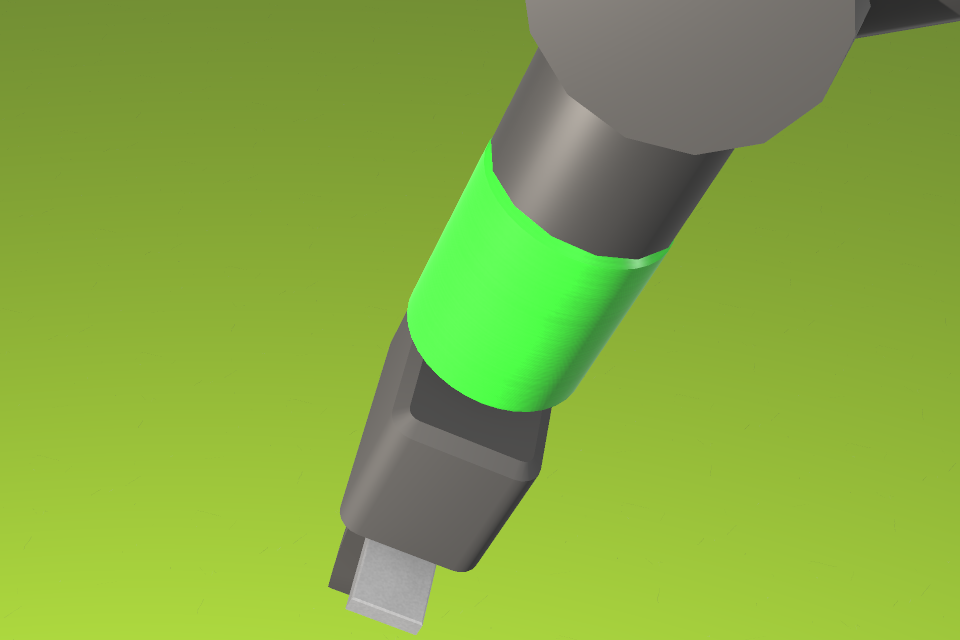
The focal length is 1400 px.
Estimate the distance from the camera to pixel (x=495, y=62). Round it. roughly 2.6 meters
Say the depth of pixel (x=414, y=426). Round it. roughly 0.3 meters
what is distance of pixel (x=95, y=260) to the camera
Round it. roughly 2.1 meters
What distance separates pixel (x=761, y=424) from the camera? Round it. roughly 1.8 meters
what's the real distance pixel (x=949, y=21) to pixel (x=761, y=424)
Round it. roughly 1.6 meters
